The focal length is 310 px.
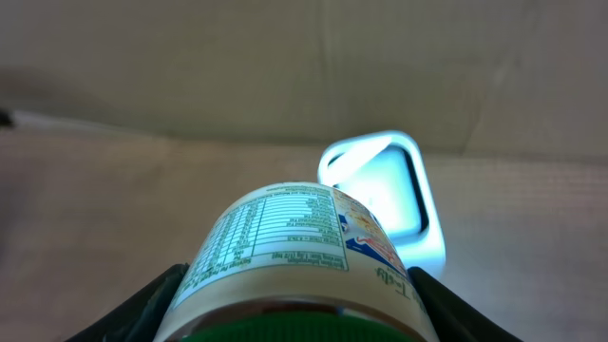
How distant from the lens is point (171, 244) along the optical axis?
1.137 feet

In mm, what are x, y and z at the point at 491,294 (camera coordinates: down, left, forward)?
(110, -168, 270)

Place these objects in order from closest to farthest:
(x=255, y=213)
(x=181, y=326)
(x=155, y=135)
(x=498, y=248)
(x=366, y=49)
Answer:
(x=181, y=326)
(x=255, y=213)
(x=366, y=49)
(x=498, y=248)
(x=155, y=135)

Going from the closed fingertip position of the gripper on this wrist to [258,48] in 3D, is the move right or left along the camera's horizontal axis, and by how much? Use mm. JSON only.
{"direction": "left", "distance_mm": 39}

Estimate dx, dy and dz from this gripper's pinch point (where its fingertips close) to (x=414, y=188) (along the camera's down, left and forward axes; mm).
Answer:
(-19, -94, 161)

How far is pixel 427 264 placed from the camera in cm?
25.0

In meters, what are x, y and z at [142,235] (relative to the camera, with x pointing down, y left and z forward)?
(0.077, 0.186, 0.359)

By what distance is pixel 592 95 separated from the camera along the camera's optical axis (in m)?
0.257

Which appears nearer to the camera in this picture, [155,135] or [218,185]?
[218,185]

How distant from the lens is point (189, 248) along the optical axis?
0.341 m

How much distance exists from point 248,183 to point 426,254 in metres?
0.212

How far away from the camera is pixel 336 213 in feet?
0.285

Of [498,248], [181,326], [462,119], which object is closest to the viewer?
[181,326]

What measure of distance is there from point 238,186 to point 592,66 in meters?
0.343

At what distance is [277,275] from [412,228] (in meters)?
0.208

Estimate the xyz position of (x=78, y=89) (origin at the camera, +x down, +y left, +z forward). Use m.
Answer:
(-0.108, 0.302, 0.414)

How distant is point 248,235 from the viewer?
0.260 ft

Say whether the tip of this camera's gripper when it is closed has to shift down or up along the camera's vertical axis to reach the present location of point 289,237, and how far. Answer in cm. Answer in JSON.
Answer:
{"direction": "up", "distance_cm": 1.8}

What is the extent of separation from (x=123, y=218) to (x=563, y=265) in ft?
1.522

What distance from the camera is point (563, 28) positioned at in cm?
21.5

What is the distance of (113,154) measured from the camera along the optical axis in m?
0.433

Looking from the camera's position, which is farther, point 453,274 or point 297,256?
point 453,274

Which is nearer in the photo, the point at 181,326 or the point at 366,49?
the point at 181,326

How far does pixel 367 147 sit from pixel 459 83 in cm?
10.2

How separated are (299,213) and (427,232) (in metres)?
0.193

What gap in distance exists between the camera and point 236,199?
0.363 meters

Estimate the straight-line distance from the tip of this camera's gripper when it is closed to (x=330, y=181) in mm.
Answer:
172
